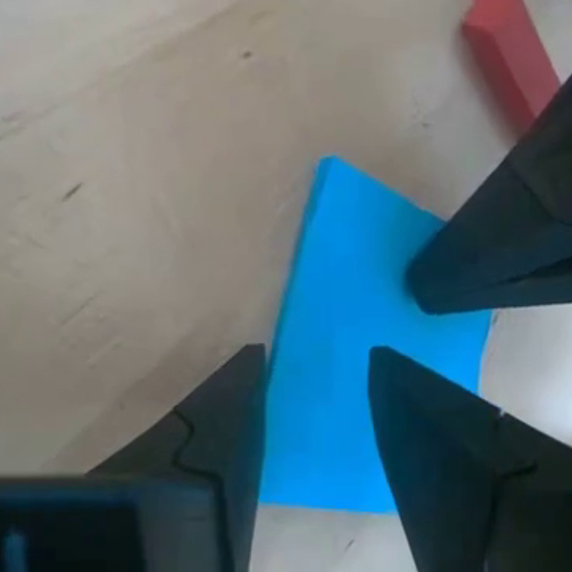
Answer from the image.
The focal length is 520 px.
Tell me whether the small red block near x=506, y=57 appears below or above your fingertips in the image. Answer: above
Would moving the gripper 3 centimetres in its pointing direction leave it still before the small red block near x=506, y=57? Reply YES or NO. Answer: YES
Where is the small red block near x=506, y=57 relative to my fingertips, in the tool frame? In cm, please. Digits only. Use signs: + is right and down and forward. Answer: (5.7, -6.4, 5.5)
